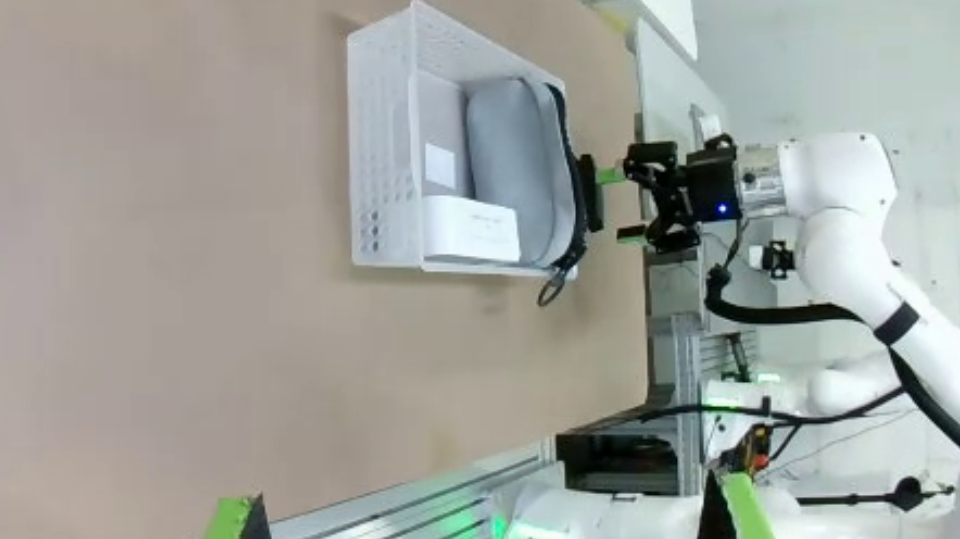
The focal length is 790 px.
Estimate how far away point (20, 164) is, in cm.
39.3
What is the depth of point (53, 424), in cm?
39.8
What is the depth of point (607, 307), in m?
1.064
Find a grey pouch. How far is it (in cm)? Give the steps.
Position in the image: (524, 166)
Edge pixels: (510, 80), (547, 303)
Size in the image = √((547 - 510)² + (303 - 80)²) = 226 px
Actual size ≈ 22.3 cm
Distance from the camera = focal length × actual size / size in the image = 790 × 22.3 / 226 = 78.0 cm
